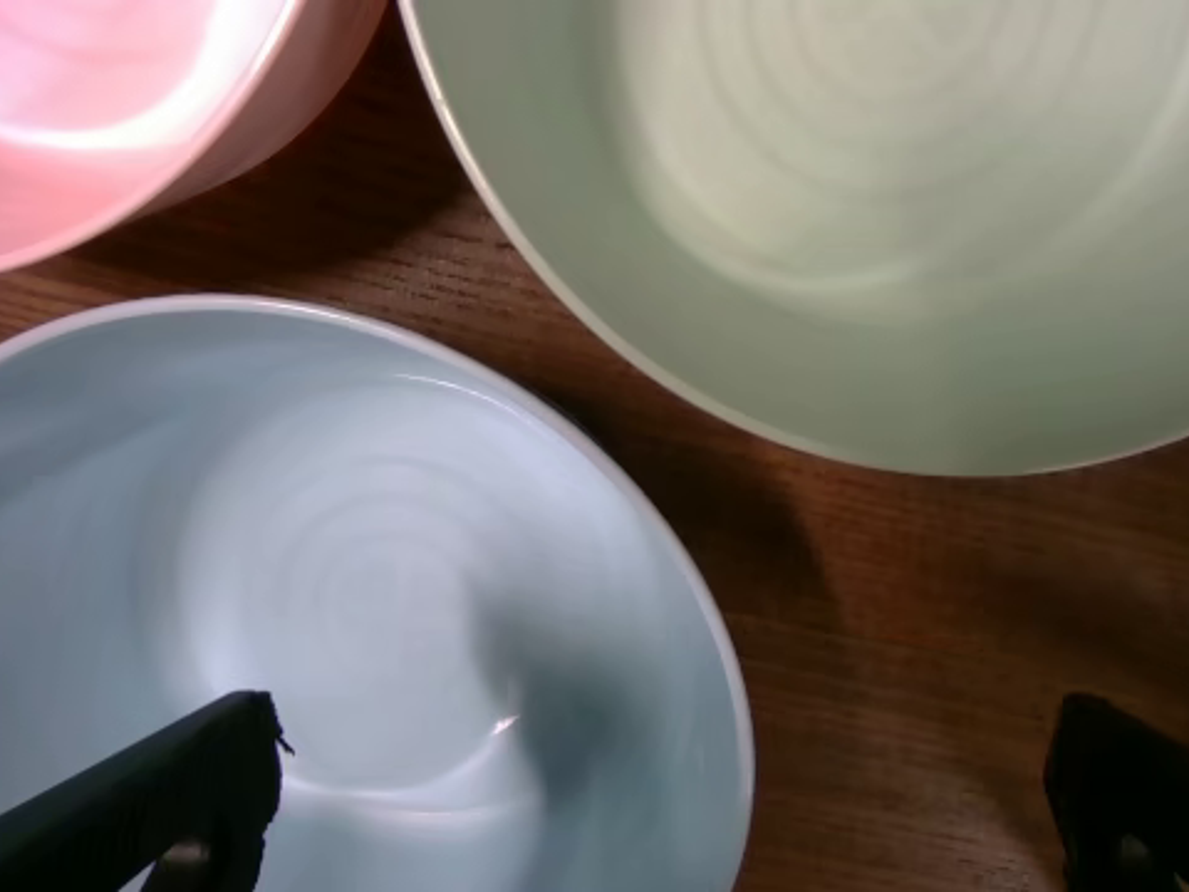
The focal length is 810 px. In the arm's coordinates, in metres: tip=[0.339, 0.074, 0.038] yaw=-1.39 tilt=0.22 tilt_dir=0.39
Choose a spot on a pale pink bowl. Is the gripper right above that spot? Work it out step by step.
Pale pink bowl: at (68, 110)
Spot straight below the gripper: (667, 654)
Gap right in the image ≈ -0.097 m
Gap up in the image ≈ 0.076 m
Image right, in the arm's axes = (cos(yaw), sin(yaw)) = (cos(-1.39), sin(-1.39)) = (0.180, -0.984)
Image up, in the arm's axes = (-sin(yaw), cos(yaw)) = (0.984, 0.180)
Move = gap right × image right + gap up × image up = -0.097 × (0.180, -0.984) + 0.076 × (0.984, 0.180) = (0.057, 0.109) m
Target = tip + move = (0.339, 0.074) + (0.057, 0.109) = (0.396, 0.183) m
Distance to move = √(0.057² + 0.109²) = 0.123 m
Lined up (within 0.02 m)? 0.123 ≥ 0.02, so no
